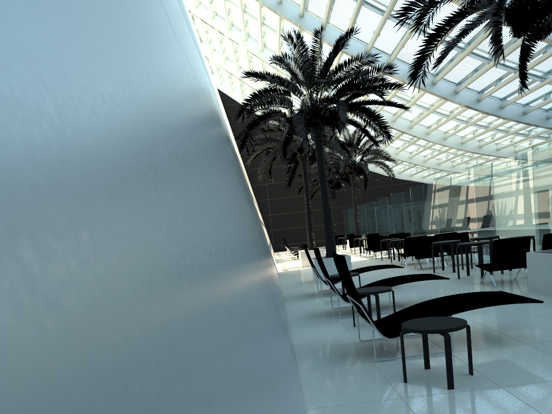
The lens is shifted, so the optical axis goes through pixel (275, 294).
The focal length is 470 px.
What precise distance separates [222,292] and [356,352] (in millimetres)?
4185

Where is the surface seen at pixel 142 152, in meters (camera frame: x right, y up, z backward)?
(-0.28, 0.30, -1.00)

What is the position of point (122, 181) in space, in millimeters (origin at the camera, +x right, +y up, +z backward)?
(-251, 185, -767)

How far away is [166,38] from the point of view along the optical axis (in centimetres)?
281

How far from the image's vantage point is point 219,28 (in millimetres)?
23759

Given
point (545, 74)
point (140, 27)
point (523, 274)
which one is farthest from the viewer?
point (545, 74)

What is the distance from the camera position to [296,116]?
38.9 feet

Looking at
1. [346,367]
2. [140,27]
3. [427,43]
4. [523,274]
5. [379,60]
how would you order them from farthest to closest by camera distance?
[379,60] > [523,274] > [427,43] > [346,367] > [140,27]

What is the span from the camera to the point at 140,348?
0.59 m

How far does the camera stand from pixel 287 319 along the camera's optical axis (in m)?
8.00

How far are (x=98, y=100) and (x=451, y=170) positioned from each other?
33115 mm

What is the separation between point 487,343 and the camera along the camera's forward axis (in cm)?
519

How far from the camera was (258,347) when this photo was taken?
6.36ft

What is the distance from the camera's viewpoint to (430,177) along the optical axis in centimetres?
3673

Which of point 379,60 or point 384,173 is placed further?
point 384,173

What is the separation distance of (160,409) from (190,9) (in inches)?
1084

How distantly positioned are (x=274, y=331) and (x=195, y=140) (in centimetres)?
145

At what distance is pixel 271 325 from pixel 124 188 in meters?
2.53

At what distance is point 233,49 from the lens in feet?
86.4

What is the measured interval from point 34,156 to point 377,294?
20.6 ft

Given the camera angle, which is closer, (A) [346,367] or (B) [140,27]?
(B) [140,27]

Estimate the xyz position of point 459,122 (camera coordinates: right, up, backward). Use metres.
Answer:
(8.46, 7.94, -21.65)

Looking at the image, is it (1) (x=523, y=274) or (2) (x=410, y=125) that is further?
(2) (x=410, y=125)
